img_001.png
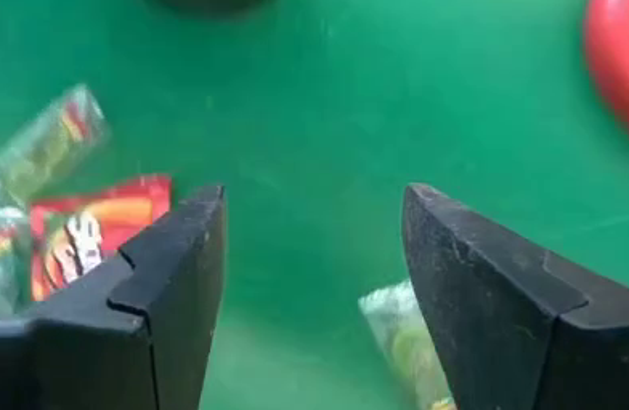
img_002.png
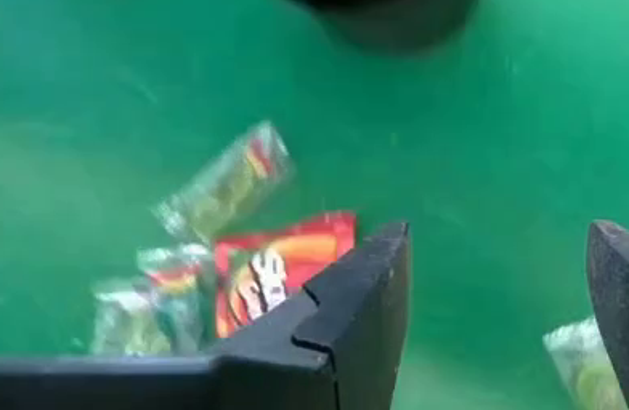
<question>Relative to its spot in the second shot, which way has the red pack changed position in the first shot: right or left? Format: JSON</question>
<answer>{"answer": "left"}</answer>
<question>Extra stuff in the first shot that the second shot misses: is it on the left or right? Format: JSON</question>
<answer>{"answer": "right"}</answer>
